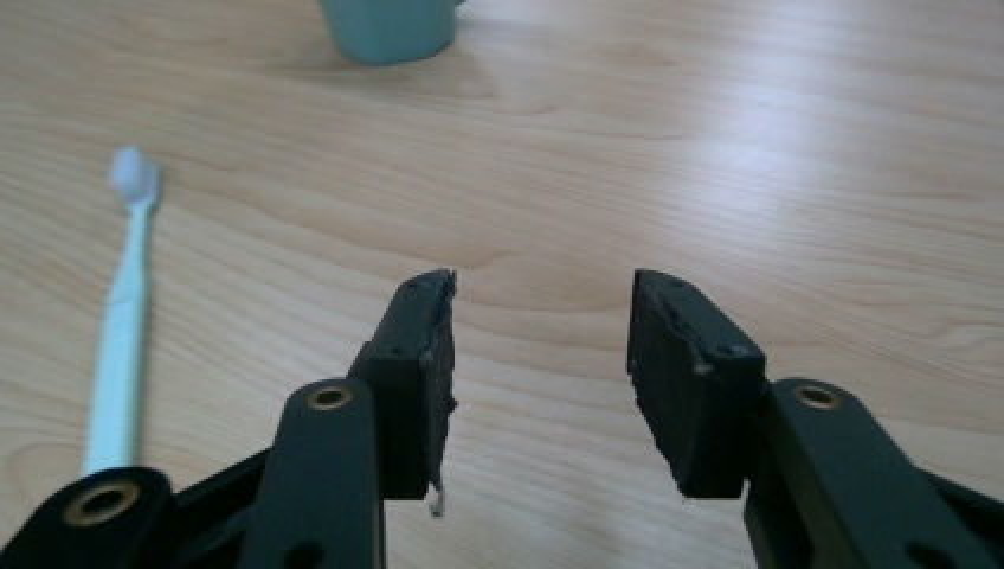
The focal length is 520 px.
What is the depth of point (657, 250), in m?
0.195
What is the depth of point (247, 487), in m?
0.064
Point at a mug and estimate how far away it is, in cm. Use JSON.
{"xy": [389, 32], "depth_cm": 27.0}
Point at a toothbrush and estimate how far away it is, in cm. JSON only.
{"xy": [133, 171], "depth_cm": 21.7}
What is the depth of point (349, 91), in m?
0.270
